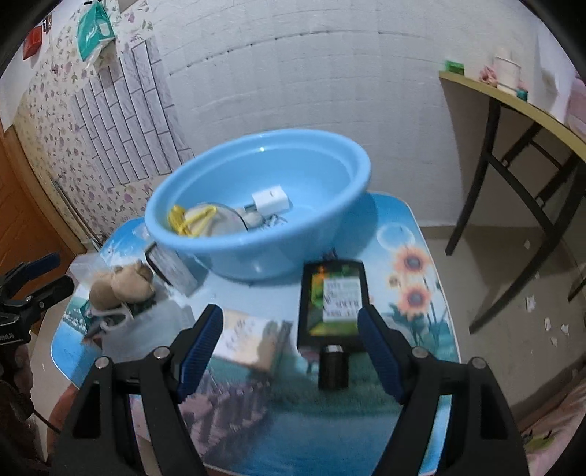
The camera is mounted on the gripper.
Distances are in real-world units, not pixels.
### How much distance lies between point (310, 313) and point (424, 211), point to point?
Roughly 878 mm

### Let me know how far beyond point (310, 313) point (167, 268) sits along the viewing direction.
Roughly 42 mm

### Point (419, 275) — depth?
Roughly 211 mm

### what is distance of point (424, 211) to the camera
Roughly 828 mm

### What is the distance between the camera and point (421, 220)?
Roughly 866 mm

